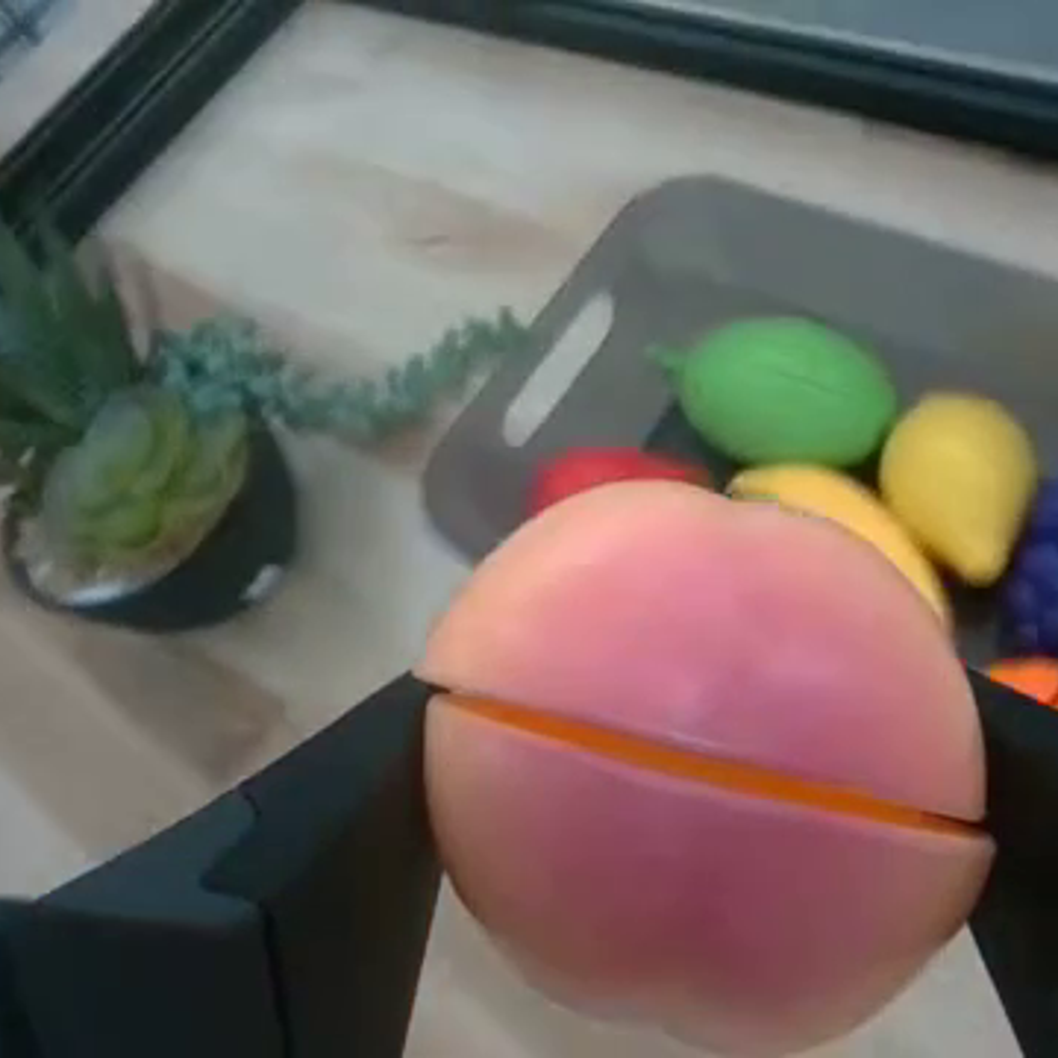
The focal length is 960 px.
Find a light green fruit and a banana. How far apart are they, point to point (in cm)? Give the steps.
Light green fruit: at (783, 386), depth ≈ 29.3 cm
Banana: at (830, 486), depth ≈ 28.8 cm
Difference in the image plane ≈ 3.3 cm
Depth difference = 29.3 - 28.8 = 0.5 cm
Straight-line distance = sqrt(difference in the image plane^2 + depth difference^2) = sqrt(3.3^2 + 0.5^2) = 3.3 cm
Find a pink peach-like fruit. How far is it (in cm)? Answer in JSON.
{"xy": [703, 736], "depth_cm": 7.7}
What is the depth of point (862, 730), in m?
0.078
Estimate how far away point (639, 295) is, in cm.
30.1
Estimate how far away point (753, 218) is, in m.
0.288
